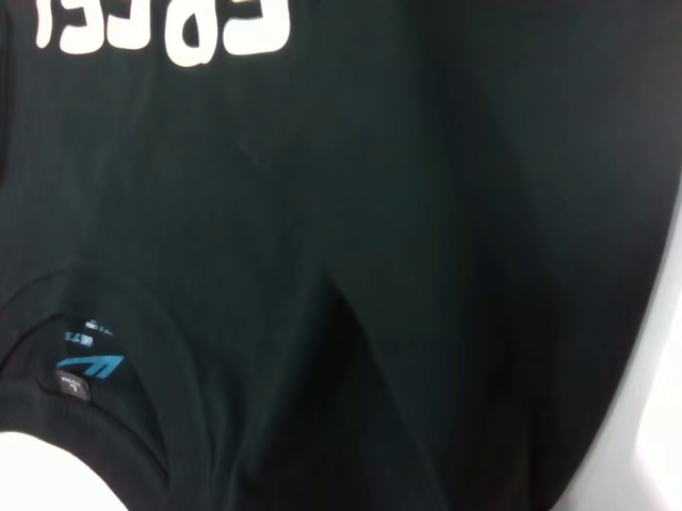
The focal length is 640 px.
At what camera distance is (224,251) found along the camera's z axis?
0.257 meters

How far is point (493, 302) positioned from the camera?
0.649ft

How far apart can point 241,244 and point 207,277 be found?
0.021 meters

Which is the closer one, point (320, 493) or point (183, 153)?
point (320, 493)

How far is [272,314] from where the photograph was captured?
24.1cm

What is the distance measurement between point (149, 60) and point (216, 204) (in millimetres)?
83

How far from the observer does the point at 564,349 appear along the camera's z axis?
0.616 ft

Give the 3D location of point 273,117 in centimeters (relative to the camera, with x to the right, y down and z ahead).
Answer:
(-2.9, -5.4, 25.0)

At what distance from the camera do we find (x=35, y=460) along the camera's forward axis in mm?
307

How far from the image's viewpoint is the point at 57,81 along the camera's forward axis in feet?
1.086

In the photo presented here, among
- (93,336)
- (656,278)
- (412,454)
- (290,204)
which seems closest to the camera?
(656,278)

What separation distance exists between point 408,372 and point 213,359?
0.085 meters

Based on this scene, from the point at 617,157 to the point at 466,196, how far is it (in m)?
0.045

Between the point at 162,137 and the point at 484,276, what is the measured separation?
0.523 ft

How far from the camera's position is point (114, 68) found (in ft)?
1.004

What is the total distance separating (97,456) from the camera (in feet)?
0.934

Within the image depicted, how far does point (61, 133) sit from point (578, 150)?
0.251 meters

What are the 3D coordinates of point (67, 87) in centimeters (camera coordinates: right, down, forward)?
(-14.0, -8.4, 32.6)

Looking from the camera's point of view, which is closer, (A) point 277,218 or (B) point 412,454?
(B) point 412,454

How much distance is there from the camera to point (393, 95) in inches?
8.73

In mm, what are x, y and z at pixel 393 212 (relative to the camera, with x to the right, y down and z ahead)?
(16, -15, 218)

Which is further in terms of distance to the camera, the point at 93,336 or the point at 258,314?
the point at 93,336

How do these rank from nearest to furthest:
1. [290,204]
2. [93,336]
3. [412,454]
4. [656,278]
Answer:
[656,278], [412,454], [290,204], [93,336]
